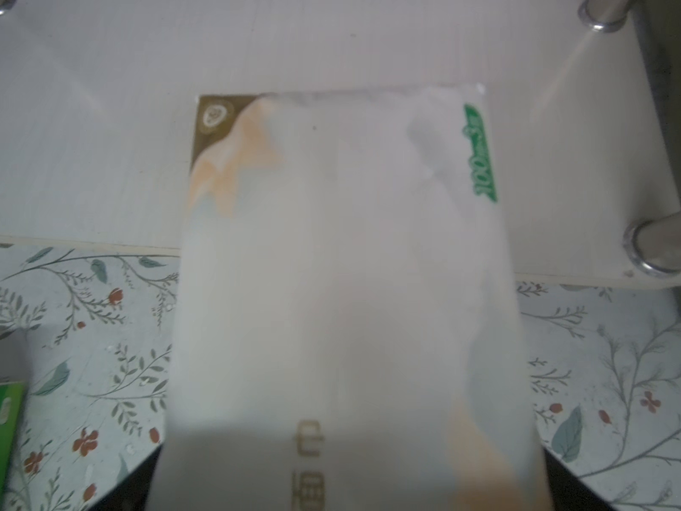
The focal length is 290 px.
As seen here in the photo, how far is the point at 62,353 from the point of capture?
0.23 meters

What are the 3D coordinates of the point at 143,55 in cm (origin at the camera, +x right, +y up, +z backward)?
(-14.4, 13.7, -21.1)

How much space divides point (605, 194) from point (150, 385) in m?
0.32

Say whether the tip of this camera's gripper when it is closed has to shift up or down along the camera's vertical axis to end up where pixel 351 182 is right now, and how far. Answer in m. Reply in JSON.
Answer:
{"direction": "up", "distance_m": 0.066}

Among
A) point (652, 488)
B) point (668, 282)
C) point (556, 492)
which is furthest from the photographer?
point (652, 488)

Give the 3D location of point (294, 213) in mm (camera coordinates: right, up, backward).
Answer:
(-11, 10, -69)

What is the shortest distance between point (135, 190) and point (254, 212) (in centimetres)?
15.7

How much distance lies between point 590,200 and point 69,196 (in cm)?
31.5

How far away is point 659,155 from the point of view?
0.16 m

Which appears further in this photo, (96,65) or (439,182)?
(96,65)

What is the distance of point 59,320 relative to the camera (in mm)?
232

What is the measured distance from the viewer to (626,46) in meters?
0.18

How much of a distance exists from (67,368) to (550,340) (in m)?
0.36

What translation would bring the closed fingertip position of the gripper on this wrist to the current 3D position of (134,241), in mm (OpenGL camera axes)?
(-125, 57, -77)

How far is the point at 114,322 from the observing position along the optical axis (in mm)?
229

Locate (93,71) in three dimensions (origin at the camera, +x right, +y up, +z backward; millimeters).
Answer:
(-178, 124, -209)

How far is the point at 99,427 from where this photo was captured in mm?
209

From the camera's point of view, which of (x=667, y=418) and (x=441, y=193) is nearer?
(x=441, y=193)

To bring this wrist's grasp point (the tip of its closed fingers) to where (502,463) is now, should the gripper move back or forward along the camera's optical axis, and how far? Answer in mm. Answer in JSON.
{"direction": "back", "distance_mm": 40}

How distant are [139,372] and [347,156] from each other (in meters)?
0.23

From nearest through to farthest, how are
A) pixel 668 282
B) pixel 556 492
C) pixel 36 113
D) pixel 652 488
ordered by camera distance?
pixel 556 492
pixel 668 282
pixel 652 488
pixel 36 113

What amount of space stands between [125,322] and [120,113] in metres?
0.14

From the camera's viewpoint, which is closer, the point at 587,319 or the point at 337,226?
the point at 337,226

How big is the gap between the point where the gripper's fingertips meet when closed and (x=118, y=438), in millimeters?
206

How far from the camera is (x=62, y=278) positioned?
9.50 inches

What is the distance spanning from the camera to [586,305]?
8.16 inches

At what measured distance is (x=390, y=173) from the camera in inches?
2.84
